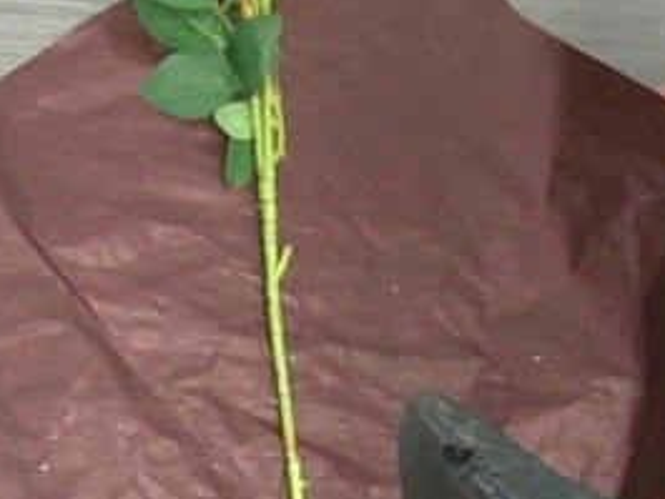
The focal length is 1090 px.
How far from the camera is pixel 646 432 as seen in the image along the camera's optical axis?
460 millimetres

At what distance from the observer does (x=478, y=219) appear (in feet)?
1.663

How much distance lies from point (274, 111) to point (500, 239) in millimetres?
118

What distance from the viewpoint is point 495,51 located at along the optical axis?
540mm

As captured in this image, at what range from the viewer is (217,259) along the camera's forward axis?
462 mm

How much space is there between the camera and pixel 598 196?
0.504m

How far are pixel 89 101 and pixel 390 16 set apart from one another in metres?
0.154

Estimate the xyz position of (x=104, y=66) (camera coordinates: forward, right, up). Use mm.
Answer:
(470, -101, 80)

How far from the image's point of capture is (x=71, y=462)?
0.415 m

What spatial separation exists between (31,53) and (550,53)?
24.7cm

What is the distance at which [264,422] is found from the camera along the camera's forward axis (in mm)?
446

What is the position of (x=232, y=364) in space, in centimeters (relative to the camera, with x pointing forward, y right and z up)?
(44.9, -4.3, -4.8)

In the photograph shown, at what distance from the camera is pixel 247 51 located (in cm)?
47.8

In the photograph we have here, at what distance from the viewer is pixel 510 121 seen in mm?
528

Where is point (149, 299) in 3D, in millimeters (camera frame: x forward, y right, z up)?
(446, -77, -21)
